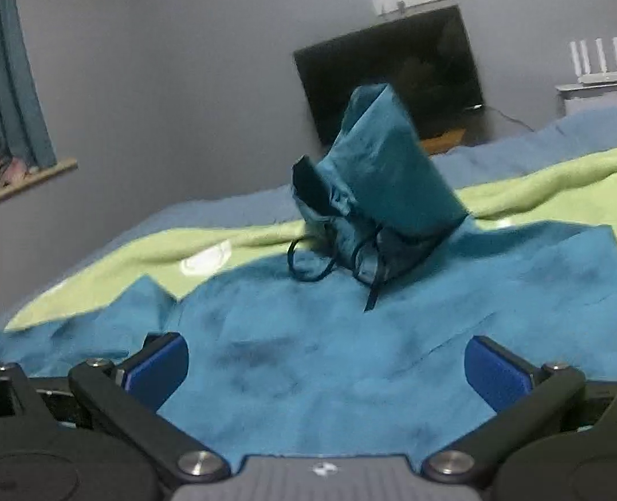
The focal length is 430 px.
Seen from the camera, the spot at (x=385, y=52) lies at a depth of one hundred sixty-eight centimetres.
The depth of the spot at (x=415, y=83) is one hundred sixty-nine centimetres.
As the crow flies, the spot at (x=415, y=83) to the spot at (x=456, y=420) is one hundred sixty-eight centimetres.
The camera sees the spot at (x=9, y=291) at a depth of one hundred sixty-six centimetres.
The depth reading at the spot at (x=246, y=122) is two hundred twenty-five centimetres.
